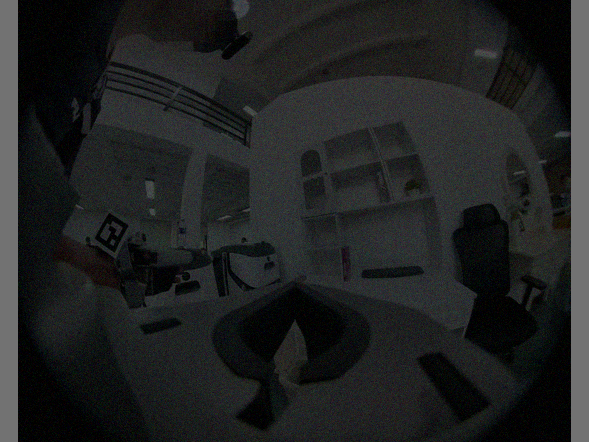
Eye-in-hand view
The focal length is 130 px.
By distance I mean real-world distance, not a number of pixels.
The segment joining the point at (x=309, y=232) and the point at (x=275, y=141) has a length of 1.62 meters.
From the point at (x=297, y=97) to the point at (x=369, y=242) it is 2.47 meters.
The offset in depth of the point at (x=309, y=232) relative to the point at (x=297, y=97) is -0.58 meters.
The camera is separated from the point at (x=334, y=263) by 1.22 meters.
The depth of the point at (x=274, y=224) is 1.76 meters.
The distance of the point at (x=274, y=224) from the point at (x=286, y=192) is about 0.46 meters.
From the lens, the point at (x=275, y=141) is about 1.90 meters away.
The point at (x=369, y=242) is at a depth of 1.08 meters.
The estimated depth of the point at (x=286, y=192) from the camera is 1.68 meters.
